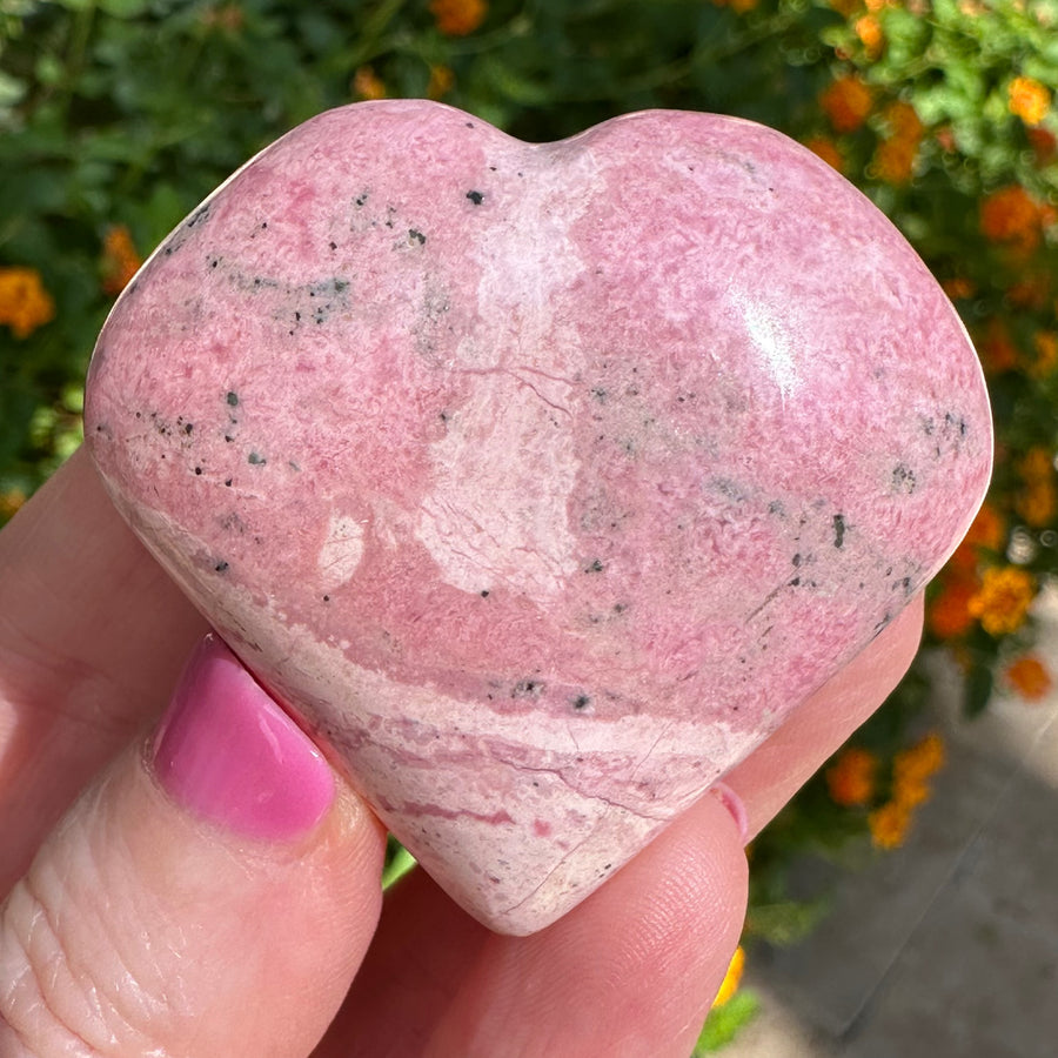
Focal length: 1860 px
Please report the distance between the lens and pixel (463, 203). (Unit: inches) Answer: 5.0 inches.
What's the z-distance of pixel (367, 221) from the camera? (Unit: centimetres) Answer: 12.7 centimetres.
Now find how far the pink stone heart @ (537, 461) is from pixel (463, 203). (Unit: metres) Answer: 0.018 metres.
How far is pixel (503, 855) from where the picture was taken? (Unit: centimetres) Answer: 13.1 centimetres.
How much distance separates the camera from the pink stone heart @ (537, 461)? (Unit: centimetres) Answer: 12.6 centimetres.
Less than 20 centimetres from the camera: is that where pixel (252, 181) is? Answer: Yes.
